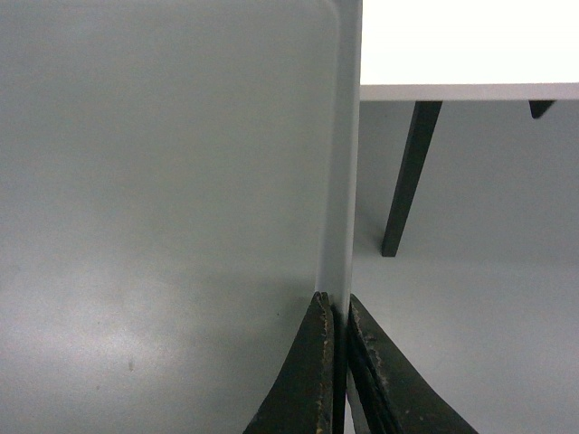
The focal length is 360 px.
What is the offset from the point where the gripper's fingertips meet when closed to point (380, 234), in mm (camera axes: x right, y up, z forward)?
(220, -7, 888)

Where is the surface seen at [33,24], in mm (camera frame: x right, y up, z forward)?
(-120, 91, 164)

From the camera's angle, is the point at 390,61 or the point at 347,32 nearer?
the point at 347,32

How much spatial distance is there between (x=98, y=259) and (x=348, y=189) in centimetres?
8.4

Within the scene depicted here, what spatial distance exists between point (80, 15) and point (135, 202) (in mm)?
105

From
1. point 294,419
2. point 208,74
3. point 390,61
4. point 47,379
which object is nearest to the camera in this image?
point 294,419

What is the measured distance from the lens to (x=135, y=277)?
11.5 cm

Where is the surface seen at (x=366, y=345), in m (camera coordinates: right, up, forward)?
(0.015, -0.026, 0.077)

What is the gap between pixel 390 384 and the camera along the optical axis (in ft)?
0.221

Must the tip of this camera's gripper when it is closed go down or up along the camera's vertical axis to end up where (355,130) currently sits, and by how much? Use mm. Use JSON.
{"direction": "up", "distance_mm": 53}

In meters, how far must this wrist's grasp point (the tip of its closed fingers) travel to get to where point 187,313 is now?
0.043

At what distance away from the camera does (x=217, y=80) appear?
0.473ft

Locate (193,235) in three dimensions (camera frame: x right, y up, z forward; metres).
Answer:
(-0.034, -0.004, 0.120)

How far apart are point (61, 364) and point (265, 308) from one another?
0.062 meters

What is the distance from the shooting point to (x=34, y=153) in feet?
0.454

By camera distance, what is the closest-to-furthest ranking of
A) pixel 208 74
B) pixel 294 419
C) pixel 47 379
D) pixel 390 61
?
pixel 294 419 → pixel 47 379 → pixel 208 74 → pixel 390 61

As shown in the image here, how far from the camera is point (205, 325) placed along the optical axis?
0.108 m

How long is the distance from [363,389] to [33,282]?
11.0 centimetres

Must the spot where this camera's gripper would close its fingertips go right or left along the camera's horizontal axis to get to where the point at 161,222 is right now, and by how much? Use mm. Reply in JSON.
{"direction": "left", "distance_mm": 54}

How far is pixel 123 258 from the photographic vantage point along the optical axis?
0.385 ft

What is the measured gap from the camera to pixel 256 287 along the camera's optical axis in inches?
4.45

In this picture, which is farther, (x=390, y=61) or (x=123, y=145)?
(x=390, y=61)

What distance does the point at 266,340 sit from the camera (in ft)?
0.354

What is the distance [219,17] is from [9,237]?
0.122m

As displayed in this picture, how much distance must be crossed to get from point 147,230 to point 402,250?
0.916m

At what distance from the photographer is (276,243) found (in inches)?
4.68

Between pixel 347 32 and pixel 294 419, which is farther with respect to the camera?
pixel 347 32
